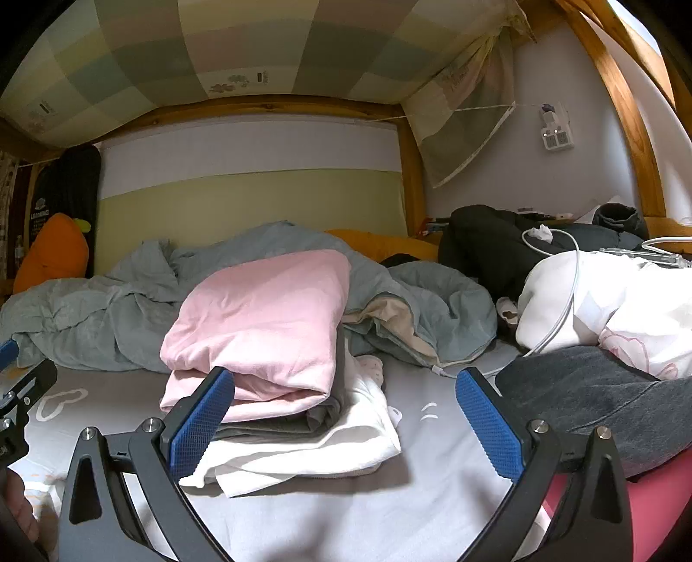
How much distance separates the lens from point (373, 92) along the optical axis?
0.880 metres

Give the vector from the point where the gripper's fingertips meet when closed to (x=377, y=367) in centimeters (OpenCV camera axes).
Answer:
(4.2, 6.6, 22.2)

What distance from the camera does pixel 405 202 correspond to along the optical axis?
3.843ft

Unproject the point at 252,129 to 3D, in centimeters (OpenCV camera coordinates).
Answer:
(-39.4, -68.8, 92.4)

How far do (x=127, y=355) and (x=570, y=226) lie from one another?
893 mm

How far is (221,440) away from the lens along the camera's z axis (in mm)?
171

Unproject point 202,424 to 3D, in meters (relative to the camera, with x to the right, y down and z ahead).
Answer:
(-0.050, 0.046, 0.074)

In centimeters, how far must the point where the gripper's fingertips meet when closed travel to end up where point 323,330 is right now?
5.2

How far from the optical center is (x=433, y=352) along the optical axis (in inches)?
14.97

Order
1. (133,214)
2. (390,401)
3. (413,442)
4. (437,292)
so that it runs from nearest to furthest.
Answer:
(413,442) → (390,401) → (437,292) → (133,214)

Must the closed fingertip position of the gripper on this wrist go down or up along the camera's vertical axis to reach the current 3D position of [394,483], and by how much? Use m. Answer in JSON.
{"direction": "down", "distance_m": 0.112}

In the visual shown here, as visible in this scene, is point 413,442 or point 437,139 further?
point 437,139

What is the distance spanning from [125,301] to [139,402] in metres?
0.325

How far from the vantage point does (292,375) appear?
14.9cm

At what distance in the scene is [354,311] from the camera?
48.7cm

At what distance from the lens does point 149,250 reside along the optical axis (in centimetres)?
74.1

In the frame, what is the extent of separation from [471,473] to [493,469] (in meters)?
0.020

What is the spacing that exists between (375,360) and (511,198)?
68.7 cm

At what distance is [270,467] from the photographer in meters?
0.156

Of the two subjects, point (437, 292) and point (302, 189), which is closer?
point (437, 292)

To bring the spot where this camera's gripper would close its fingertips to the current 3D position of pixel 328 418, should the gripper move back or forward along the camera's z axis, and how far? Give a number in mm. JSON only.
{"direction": "forward", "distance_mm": 36}

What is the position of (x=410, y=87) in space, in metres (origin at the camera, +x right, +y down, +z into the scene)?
(0.265, -0.842, 0.836)

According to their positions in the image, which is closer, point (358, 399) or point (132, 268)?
point (358, 399)

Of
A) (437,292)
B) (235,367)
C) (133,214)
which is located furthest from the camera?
(133,214)

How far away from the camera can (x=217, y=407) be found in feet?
0.287

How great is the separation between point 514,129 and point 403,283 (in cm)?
62.3

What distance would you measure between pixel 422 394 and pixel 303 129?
1.119m
